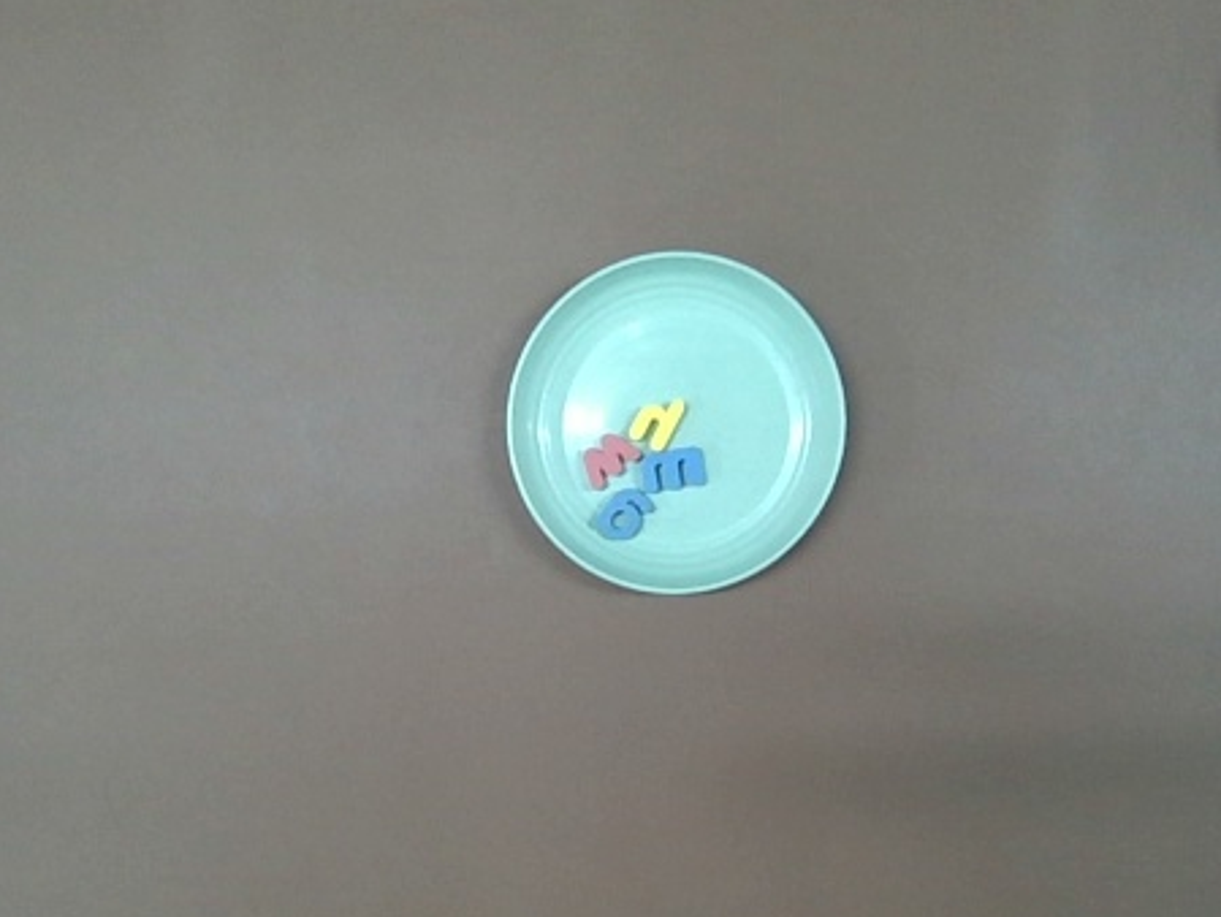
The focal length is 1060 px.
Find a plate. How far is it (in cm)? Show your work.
Pixel: (679, 392)
Opposite edges: (676, 253), (676, 592)
Size in pixels = 592 - 253 = 339 px
Actual size ≈ 20.0 cm
Depth = focal length × actual size / size in pixels = 1060 × 20.0 / 339 = 62.5 cm
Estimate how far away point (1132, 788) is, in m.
0.663
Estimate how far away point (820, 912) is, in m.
0.679
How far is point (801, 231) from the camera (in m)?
0.632
